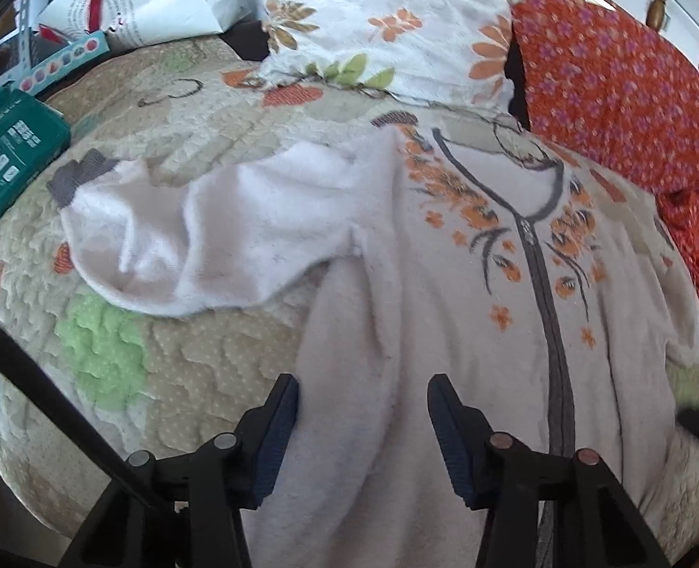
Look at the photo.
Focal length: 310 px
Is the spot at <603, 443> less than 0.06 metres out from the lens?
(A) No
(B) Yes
A
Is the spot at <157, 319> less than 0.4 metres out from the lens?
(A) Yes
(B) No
A
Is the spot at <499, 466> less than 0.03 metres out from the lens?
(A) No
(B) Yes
A
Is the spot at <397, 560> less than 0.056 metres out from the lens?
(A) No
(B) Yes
A
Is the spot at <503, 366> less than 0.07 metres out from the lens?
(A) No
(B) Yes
A
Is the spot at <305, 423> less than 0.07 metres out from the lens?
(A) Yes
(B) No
B
